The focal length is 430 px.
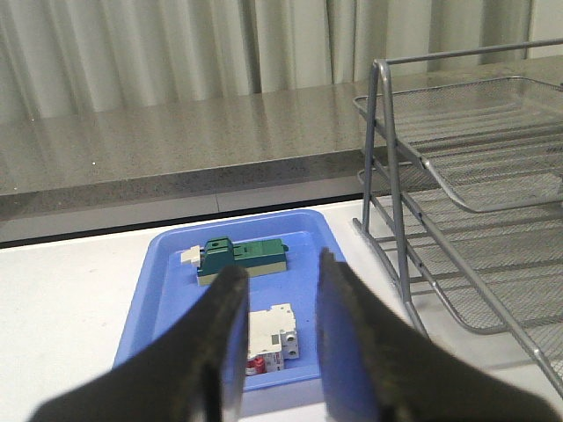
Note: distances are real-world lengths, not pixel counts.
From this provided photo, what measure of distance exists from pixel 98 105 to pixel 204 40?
0.363 meters

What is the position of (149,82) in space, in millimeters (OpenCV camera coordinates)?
(-380, -314, 1245)

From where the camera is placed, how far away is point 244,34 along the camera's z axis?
47.94 inches

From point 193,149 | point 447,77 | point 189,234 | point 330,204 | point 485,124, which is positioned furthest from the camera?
point 447,77

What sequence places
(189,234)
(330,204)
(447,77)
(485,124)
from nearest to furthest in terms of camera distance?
(485,124) < (189,234) < (330,204) < (447,77)

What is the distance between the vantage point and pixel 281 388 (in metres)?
0.389

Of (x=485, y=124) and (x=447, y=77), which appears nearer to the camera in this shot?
(x=485, y=124)

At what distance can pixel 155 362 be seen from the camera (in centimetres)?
7.3

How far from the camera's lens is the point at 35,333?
0.529 m

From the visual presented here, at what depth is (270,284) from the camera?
56.1 centimetres

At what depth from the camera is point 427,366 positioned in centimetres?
7.1

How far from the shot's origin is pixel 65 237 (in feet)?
2.476

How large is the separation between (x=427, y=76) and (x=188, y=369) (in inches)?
50.58

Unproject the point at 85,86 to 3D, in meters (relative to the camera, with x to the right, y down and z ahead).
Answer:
(-0.571, -0.305, 1.262)

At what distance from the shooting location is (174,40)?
1237 millimetres

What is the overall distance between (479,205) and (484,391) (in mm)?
332

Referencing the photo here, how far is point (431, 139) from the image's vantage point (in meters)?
0.548

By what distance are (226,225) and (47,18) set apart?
3.088 feet

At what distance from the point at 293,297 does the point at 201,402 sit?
474 millimetres

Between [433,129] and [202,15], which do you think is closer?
[433,129]

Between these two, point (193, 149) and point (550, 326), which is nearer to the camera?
point (550, 326)

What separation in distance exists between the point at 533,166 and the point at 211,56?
997mm

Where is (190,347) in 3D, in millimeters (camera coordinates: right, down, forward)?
(-16, 28, 77)
